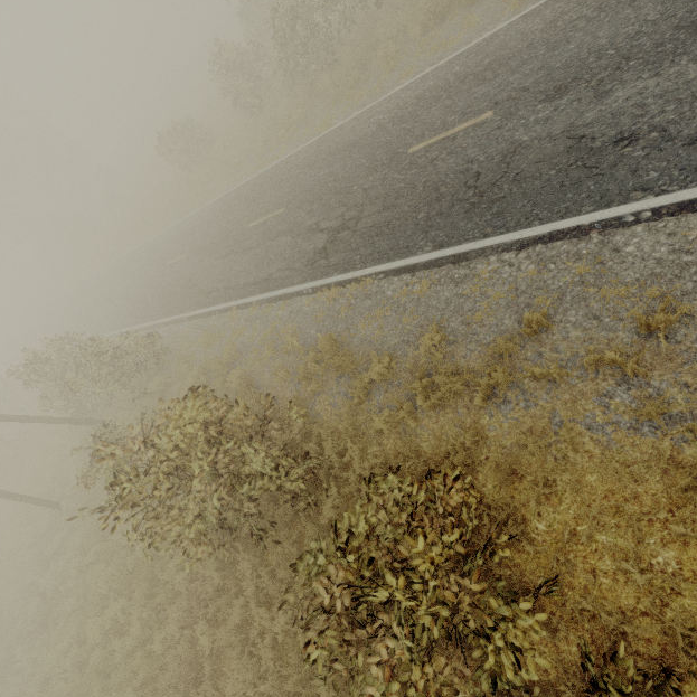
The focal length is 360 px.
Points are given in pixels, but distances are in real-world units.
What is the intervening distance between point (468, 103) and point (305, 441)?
9219mm

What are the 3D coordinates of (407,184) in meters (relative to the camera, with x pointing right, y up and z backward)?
(1.51, 4.20, -9.19)

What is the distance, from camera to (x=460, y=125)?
8824mm

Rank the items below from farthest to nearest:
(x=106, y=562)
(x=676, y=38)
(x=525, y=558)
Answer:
(x=106, y=562) → (x=676, y=38) → (x=525, y=558)

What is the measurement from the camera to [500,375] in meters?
5.46

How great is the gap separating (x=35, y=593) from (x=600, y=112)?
69.6ft

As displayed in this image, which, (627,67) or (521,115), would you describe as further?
(521,115)

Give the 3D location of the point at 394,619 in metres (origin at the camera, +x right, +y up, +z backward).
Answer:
(0.41, -2.40, -3.15)

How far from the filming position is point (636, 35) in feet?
22.1

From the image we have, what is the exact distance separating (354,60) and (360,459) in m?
15.9

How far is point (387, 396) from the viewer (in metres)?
7.20

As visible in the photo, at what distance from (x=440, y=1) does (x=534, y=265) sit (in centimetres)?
1187

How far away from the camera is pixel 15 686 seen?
11.4 meters

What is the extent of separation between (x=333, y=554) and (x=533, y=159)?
25.5 feet

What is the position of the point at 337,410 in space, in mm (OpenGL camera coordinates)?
(-250, -1370, -7923)

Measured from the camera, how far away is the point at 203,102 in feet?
107

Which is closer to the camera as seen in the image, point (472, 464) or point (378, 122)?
point (472, 464)

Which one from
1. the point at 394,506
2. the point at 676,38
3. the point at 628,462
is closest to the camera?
the point at 394,506

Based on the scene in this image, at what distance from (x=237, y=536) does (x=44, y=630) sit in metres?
10.4

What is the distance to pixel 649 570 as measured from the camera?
4080mm

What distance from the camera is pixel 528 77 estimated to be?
26.4 feet

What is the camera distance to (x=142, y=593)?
8.80 m
